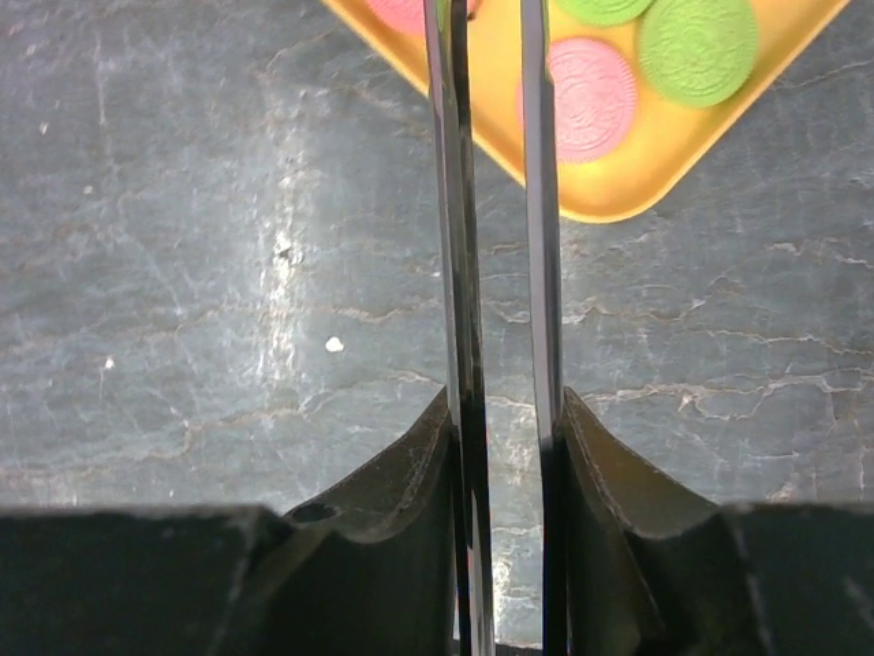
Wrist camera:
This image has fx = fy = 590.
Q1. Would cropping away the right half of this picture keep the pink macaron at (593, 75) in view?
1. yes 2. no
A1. 2

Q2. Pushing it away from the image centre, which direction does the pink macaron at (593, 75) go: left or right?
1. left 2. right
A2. 2

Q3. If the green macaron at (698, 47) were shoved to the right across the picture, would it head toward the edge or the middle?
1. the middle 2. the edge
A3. 2

